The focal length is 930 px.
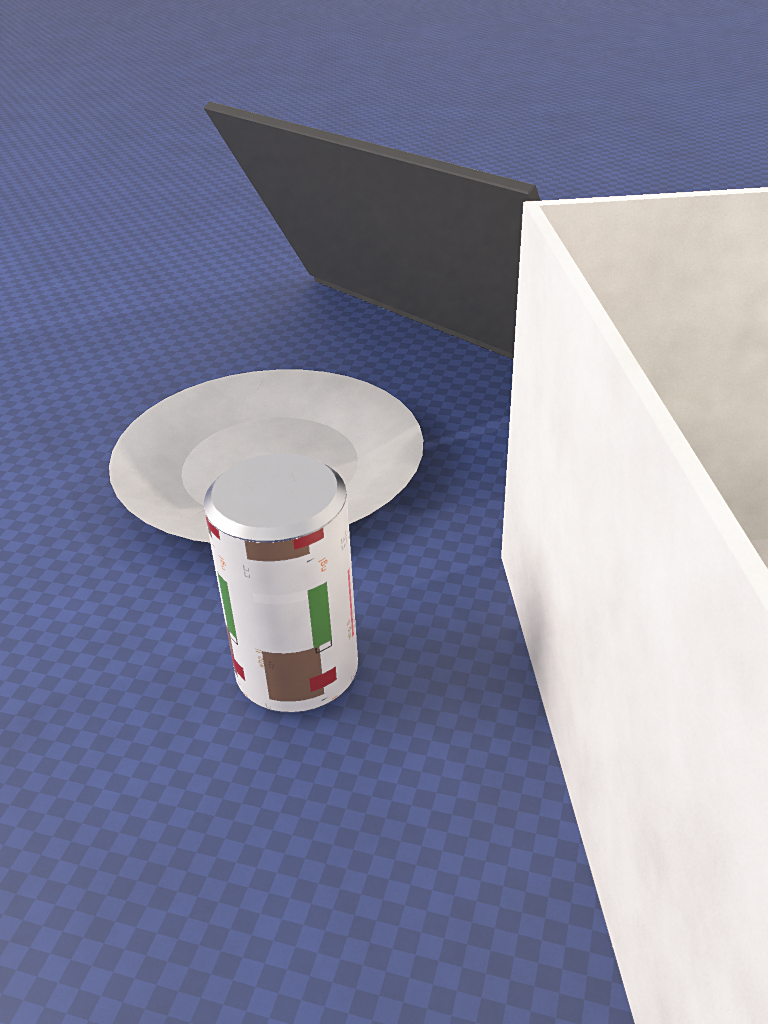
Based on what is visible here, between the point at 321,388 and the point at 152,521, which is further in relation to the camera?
the point at 321,388

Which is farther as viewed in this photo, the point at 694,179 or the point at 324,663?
the point at 694,179

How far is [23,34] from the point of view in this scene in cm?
195.3

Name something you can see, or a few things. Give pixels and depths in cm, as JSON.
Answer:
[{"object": "can", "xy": [285, 579], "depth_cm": 41.8}]

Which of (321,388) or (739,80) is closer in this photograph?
(321,388)

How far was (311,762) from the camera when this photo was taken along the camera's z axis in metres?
0.453

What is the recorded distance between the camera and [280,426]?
69.0 centimetres

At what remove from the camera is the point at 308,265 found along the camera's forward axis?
34.80 inches

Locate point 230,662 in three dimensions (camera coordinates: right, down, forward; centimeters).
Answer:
(-8.4, 8.3, 50.8)

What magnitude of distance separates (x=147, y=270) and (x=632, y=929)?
0.790 meters

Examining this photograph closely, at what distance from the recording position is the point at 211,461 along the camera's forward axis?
0.656 m

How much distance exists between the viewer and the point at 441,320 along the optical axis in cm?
79.7

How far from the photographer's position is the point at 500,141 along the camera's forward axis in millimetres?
1252

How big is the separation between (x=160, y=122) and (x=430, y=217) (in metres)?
0.887

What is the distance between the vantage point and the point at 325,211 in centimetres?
76.1

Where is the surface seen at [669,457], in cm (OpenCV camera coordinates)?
(8.4, -1.6, 27.2)

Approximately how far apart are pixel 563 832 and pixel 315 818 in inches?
4.46

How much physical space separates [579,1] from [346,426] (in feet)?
5.941
